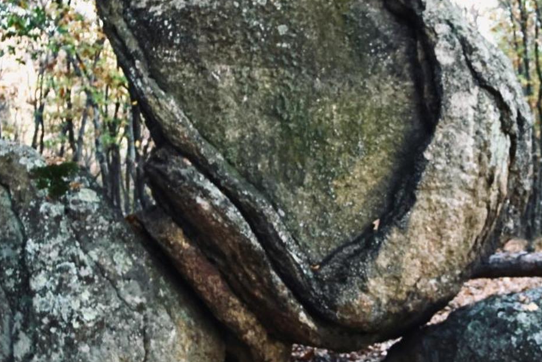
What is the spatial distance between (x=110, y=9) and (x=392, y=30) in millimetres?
3098

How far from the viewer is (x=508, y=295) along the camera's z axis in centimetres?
760

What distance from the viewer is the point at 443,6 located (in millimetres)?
7811

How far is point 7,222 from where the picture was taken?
7778 mm

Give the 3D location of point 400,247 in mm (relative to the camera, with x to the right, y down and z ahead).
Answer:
(1310, 672, 7117)

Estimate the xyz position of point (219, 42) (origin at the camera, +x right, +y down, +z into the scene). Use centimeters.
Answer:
(-55, -150, 780)

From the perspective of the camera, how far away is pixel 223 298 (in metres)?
7.67

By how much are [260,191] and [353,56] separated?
1.81m

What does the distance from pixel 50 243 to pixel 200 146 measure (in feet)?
6.07

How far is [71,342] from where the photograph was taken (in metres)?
7.30

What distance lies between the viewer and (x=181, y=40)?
7.81 m

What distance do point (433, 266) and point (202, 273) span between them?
243 centimetres

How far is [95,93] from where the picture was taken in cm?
1617

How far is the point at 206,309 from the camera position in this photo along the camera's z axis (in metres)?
7.95

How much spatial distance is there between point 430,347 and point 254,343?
6.23ft

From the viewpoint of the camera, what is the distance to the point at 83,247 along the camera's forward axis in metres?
7.68

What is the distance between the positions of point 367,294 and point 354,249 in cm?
49

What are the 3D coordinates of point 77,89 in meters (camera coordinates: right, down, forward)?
(-6.83, -3.28, 26.19)
